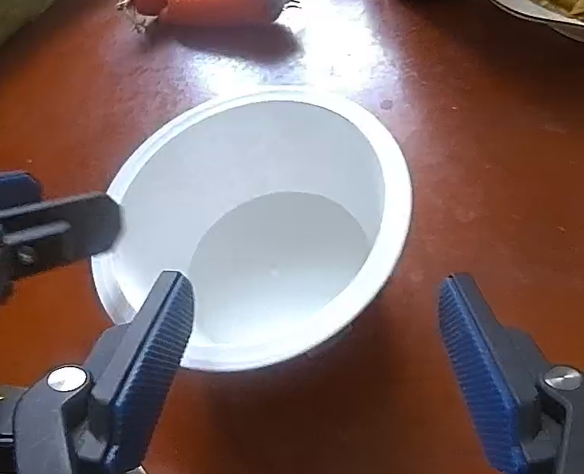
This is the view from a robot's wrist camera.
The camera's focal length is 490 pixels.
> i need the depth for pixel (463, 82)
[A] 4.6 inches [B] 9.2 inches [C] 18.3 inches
B
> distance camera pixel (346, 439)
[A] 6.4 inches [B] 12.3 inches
A
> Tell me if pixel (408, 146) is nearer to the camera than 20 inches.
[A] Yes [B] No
A
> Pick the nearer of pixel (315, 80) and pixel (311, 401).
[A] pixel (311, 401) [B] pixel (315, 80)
A
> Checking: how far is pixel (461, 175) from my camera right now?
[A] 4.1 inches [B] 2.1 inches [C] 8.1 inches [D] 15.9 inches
C
